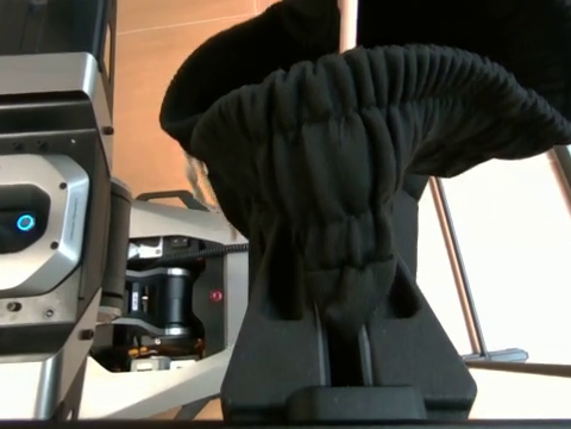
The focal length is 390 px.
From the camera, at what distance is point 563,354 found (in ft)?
3.417

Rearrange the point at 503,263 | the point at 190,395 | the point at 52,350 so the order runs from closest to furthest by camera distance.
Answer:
the point at 52,350
the point at 190,395
the point at 503,263

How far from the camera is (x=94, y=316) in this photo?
378mm

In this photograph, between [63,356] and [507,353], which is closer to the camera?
[63,356]

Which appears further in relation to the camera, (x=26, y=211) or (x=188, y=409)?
(x=188, y=409)

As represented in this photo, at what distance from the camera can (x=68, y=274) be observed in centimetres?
36.2

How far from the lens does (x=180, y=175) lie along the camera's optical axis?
1.318 m

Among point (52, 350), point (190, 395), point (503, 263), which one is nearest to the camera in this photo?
point (52, 350)

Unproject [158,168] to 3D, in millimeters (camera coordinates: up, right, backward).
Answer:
(159, -439, -1340)

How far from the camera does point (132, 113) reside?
1410 mm

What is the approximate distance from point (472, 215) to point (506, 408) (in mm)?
561

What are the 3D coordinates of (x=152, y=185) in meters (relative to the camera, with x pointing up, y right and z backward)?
(0.100, -0.453, -1.318)

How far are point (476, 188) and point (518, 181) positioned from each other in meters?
0.130

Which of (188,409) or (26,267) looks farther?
(188,409)

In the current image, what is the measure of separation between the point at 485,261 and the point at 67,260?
45.20 inches

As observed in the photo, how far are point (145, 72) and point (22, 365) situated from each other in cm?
135.9

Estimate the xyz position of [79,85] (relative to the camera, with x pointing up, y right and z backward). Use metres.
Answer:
(0.135, -0.215, -0.401)

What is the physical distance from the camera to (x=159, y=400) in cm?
91.9

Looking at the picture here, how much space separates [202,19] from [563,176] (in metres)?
1.416

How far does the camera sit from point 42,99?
40.5 centimetres

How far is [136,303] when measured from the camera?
36.22 inches

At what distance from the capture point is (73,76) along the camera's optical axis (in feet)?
1.326

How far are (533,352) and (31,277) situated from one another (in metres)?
1.221
